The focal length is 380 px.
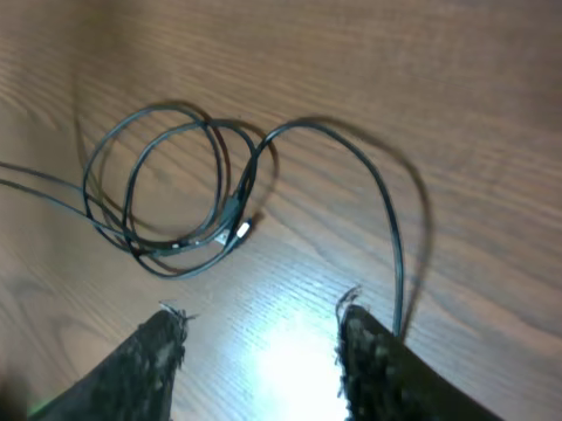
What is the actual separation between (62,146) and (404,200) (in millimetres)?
371

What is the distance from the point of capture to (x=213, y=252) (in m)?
0.33

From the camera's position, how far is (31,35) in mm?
436

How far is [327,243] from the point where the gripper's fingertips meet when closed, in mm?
194

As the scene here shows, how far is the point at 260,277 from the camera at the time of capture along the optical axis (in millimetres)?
308

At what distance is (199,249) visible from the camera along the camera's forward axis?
333 millimetres

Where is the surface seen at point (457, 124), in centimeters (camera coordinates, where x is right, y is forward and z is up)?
(10.9, 24.6, 5.4)

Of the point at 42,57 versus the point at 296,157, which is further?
the point at 42,57

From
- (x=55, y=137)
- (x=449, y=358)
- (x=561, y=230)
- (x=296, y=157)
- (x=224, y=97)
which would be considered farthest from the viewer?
(x=55, y=137)

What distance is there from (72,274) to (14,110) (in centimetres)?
23.0

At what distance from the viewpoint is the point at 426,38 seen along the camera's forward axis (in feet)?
0.83

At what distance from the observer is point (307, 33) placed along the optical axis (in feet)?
0.94

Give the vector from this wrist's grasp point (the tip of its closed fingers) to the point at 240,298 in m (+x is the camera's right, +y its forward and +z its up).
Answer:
(-0.026, 0.221, -0.039)

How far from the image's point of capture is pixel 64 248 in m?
0.41

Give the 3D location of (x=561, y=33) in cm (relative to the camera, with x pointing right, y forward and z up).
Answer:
(15.5, 22.4, 9.9)

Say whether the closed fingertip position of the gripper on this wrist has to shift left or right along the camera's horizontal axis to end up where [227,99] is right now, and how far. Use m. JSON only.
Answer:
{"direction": "left", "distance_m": 0.037}

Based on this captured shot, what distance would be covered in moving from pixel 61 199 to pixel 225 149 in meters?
0.23

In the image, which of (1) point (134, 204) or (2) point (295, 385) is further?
(1) point (134, 204)

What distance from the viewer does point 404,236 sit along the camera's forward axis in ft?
0.85

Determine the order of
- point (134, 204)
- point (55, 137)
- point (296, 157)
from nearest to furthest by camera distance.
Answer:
1. point (296, 157)
2. point (134, 204)
3. point (55, 137)

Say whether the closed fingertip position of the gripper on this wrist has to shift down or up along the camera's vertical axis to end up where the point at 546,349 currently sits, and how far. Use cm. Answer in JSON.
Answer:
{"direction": "down", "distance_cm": 4.5}

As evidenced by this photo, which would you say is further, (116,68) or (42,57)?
(42,57)

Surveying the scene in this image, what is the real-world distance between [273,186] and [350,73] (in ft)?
0.33

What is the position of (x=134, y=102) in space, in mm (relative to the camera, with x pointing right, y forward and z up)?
(-146, 364, 107)

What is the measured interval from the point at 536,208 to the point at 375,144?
101 millimetres

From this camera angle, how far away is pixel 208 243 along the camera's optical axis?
1.078ft

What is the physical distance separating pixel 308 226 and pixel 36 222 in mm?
351
